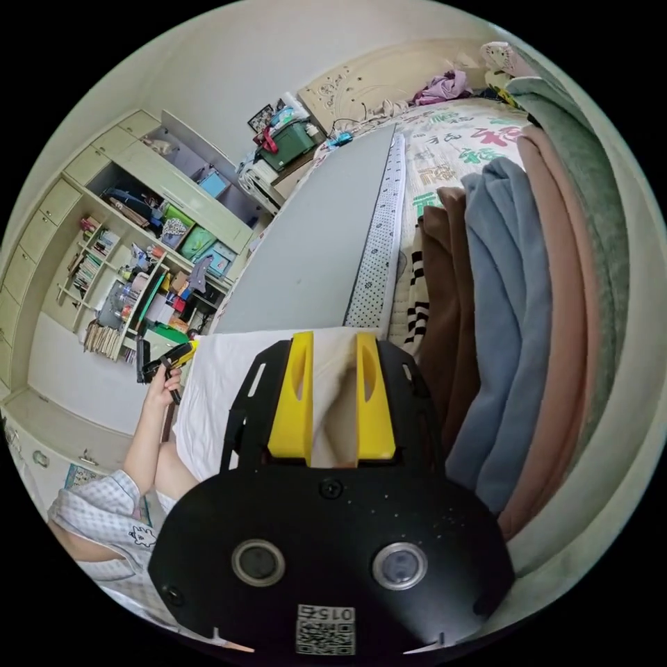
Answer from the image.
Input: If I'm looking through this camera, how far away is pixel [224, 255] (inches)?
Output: 87.9
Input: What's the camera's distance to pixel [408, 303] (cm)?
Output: 23.6
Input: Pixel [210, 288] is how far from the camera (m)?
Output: 1.933
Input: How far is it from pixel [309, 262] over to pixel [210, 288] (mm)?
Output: 2103
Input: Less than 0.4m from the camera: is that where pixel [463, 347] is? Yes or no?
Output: Yes
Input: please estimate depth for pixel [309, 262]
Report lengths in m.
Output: 0.380
